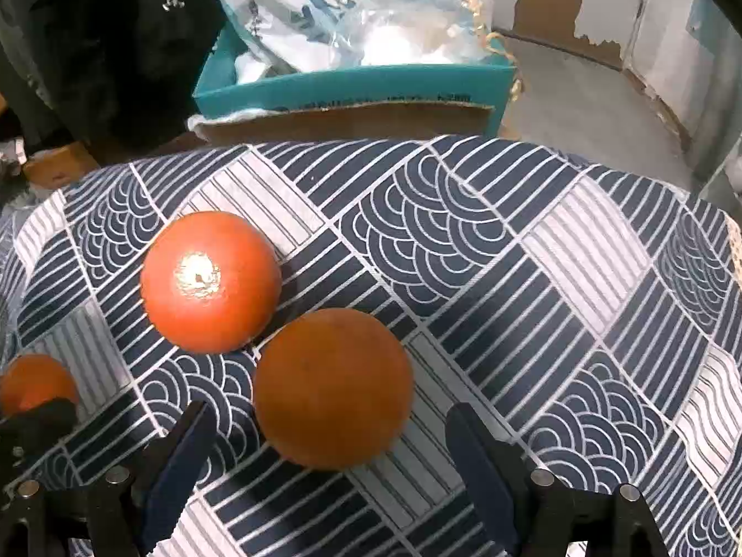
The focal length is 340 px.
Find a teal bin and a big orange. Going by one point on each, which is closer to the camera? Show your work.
Teal bin: pixel (481, 84), depth: about 26.9 cm
Big orange: pixel (333, 377), depth: about 11.2 cm
Comparison: 11.2 < 26.9
Answer: big orange
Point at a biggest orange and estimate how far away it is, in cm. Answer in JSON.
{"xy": [211, 275], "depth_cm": 13.2}
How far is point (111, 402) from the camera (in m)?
0.17
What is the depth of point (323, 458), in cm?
11.4
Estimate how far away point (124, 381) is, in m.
0.17
